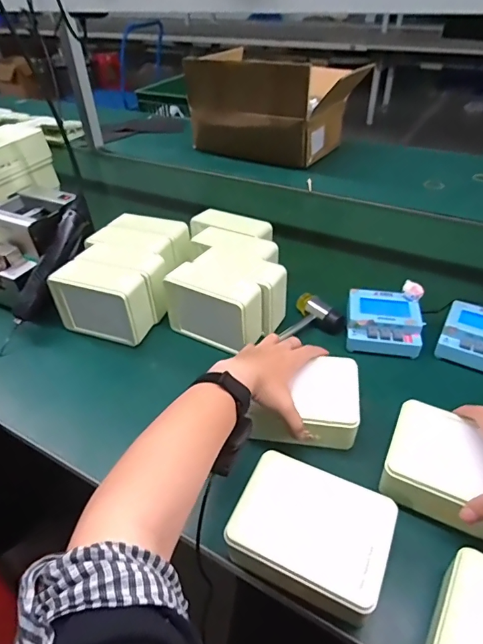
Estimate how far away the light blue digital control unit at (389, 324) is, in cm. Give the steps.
Opposite edges: (346, 323), (424, 323)
True span: about 11.6 cm
Apparent span = 424 - 346 = 78 px
Focal length: about 420 px
Depth = focal length * true span / apparent span = 420 * 11.6 / 78 = 62.5 cm
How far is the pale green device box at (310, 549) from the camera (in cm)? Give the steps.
Opposite edges: (240, 497), (385, 570)
True span: about 15.7 cm
Apparent span = sqrt((385 - 240)^2 + (570 - 497)^2) = 162 px
Depth = focal length * true span / apparent span = 420 * 15.7 / 162 = 40.7 cm
